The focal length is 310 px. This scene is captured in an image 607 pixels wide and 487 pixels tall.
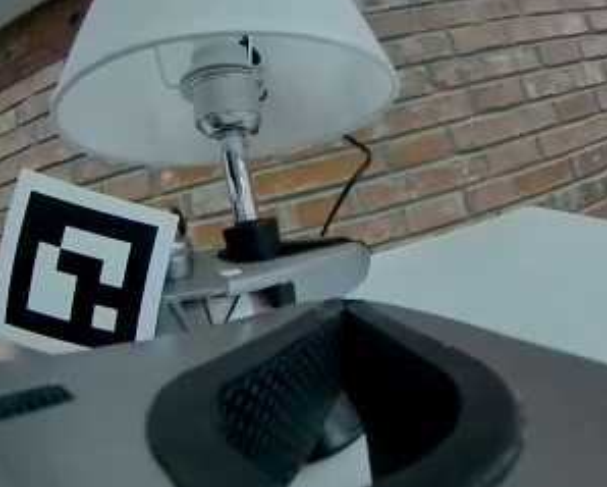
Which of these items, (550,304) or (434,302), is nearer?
(550,304)

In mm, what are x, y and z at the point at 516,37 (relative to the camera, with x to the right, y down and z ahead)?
(410, -380, 413)

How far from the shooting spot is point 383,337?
0.299 feet

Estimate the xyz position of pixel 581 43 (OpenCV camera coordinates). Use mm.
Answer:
(585, -387, 391)

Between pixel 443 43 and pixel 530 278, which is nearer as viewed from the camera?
pixel 530 278

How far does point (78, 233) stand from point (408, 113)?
1.657ft

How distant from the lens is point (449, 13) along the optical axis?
1.380ft

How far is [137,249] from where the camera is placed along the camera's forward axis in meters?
0.12

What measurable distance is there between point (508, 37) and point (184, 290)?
65.8 centimetres

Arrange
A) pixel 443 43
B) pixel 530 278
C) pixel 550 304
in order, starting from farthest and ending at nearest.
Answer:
pixel 443 43 > pixel 530 278 > pixel 550 304

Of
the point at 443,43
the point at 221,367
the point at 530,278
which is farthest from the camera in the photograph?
the point at 443,43

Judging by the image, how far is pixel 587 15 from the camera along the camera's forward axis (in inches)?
14.56

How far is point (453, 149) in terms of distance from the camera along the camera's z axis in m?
0.48

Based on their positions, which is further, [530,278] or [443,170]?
[443,170]

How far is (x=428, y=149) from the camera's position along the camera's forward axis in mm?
487

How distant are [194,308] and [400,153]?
0.45 m

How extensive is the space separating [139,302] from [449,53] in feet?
1.90

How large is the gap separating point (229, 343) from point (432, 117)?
0.52m

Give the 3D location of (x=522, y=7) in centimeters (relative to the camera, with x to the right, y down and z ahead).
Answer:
(43.5, -45.2, 39.3)

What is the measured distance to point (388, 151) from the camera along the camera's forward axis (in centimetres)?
49.6

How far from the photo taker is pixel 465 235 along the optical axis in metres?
0.46

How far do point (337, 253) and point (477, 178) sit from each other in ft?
1.43

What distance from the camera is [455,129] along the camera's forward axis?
472mm
